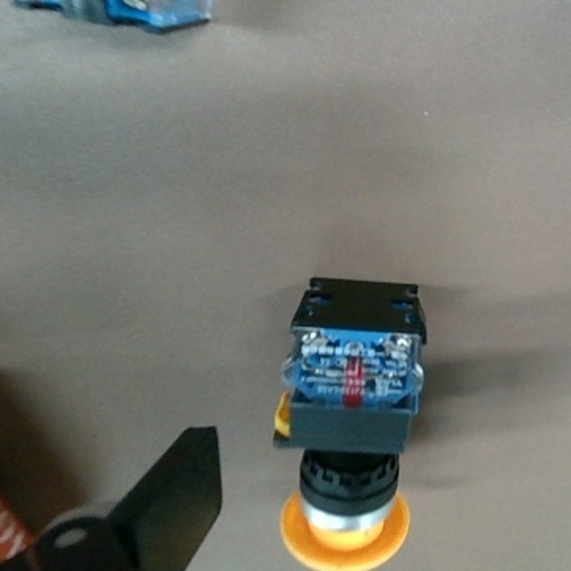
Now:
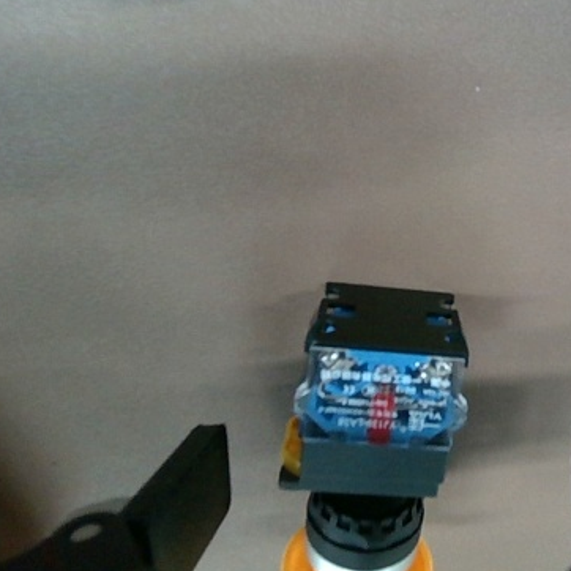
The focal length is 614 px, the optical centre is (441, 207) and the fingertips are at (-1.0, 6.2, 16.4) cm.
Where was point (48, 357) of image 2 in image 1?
[86, 346]
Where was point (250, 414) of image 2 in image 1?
[252, 389]
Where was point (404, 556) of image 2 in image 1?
[382, 504]
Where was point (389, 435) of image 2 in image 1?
[360, 400]
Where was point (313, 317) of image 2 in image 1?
[298, 305]
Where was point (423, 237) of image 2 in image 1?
[389, 237]
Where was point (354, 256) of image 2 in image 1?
[333, 255]
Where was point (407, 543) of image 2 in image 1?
[384, 494]
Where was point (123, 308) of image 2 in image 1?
[146, 303]
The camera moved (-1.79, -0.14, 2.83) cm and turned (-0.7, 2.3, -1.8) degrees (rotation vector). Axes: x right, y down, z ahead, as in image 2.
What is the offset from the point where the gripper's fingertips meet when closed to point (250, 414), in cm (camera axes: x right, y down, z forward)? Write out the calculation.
In image 1: (252, 389)
Lens distortion: small
With the camera's turn undone = (252, 389) rotated by (0.7, -2.3, 1.8) degrees = (220, 377)
Disparity in y = 377 - 414 = -37 px
Pixels from centre = 377 - 207 = 170 px
Depth = (focal length * move down - pixels from centre * move ahead) / disparity = (614 * (-0.14) - 170 * 2.83) / (-37) = (-85.96 - 481.1) / (-37) = -567.06 / (-37) = 15.3 cm
Right of the camera = (x - centre x) * depth / focal length = (250 - 441) * 15.3 / 614 = -4.8 cm
Down from the camera = (y - centre y) * depth / focal length = (414 - 207) * 15.3 / 614 = 5.2 cm
Offset = (right, down, depth) - fingertips = (-4.8, 5.2, 15.3) - (-1.0, 6.2, 16.4) = (-3.8, -1.0, -1.1) cm
Is that point where the fingertips would close? maybe
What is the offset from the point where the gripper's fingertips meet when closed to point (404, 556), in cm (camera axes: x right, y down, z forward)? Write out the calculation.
In image 1: (382, 504)
Lens distortion: small
With the camera's turn undone = (382, 504) rotated by (0.7, -2.3, 1.8) degrees = (348, 494)
Disparity in y = 494 - 556 = -62 px
Pixels from centre = 494 - 207 = 287 px
Depth = (focal length * move down - pixels from centre * move ahead) / disparity = (614 * (-0.14) - 287 * 2.83) / (-62) = (-85.96 - 812.21) / (-62) = -898.17 / (-62) = 14.5 cm
Right of the camera = (x - centre x) * depth / focal length = (404 - 441) * 14.5 / 614 = -0.9 cm
Down from the camera = (y - centre y) * depth / focal length = (556 - 207) * 14.5 / 614 = 8.2 cm
Offset = (right, down, depth) - fingertips = (-0.9, 8.2, 14.5) - (-1.0, 6.2, 16.4) = (0.1, 2.0, -1.9) cm
Is that point where the fingertips would close? no
